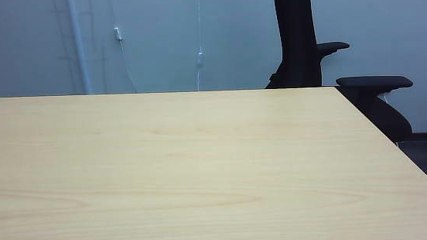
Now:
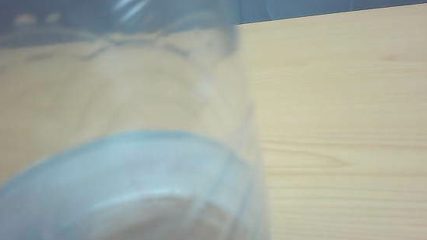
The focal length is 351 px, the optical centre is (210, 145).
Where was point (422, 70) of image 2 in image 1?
[168, 142]
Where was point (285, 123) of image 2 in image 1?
[62, 179]
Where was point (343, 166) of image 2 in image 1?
[86, 207]
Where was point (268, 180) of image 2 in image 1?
[31, 220]
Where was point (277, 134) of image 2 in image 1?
[53, 187]
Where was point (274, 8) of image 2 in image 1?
[134, 73]
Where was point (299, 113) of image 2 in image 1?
[76, 171]
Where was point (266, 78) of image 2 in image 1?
[66, 144]
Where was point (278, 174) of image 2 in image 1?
[40, 215]
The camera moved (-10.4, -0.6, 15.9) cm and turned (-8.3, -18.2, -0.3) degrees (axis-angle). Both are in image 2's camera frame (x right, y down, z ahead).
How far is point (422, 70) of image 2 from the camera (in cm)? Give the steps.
In image 1: (168, 142)
Lens distortion: small
Corrected for the turn = (168, 142) rotated by (8.3, 18.2, 0.3) degrees = (281, 90)
Shift in x = 281 − 422 = -141 px
Pixels from centre = 281 − 210 = 71 px
Depth = (focal length × move right − pixels from centre × move ahead) / shift = (351 × (-10.4) − 71 × 15.9) / (-141) = (-3650.4 − 1128.9) / (-141) = -4779.3 / (-141) = 33.9 cm
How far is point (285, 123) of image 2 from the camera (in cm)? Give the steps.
In image 1: (62, 179)
Lens distortion: small
Corrected for the turn = (62, 179) rotated by (8.3, 18.2, 0.3) degrees = (182, 127)
Shift in x = 182 − 285 = -103 px
Pixels from centre = 182 − 210 = -28 px
Depth = (focal length × move right − pixels from centre × move ahead) / shift = (351 × (-10.4) − (-28) × 15.9) / (-103) = (-3650.4 − (-445.2)) / (-103) = -3205.2 / (-103) = 31.1 cm
